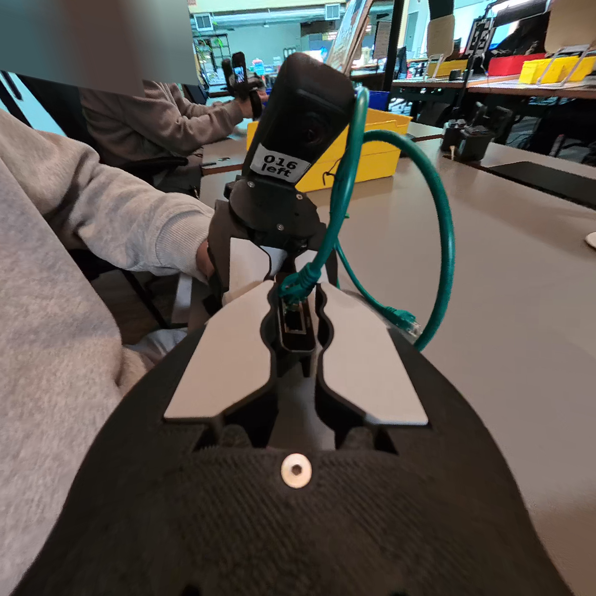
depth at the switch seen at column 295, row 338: 0.140 metres
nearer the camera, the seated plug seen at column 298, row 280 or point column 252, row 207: the seated plug seen at column 298, row 280
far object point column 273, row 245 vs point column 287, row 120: point column 273, row 245
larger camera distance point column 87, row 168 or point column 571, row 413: point column 87, row 168
